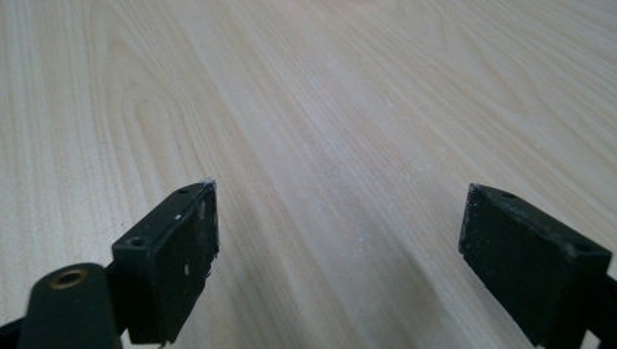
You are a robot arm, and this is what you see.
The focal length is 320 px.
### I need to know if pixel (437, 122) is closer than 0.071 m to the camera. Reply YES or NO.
NO

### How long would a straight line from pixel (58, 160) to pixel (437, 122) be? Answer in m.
0.169 m

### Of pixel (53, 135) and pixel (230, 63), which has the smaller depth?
pixel (53, 135)

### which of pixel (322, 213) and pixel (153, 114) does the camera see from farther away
pixel (153, 114)

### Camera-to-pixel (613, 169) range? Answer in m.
0.143 m

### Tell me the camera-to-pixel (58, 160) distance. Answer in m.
0.131 m

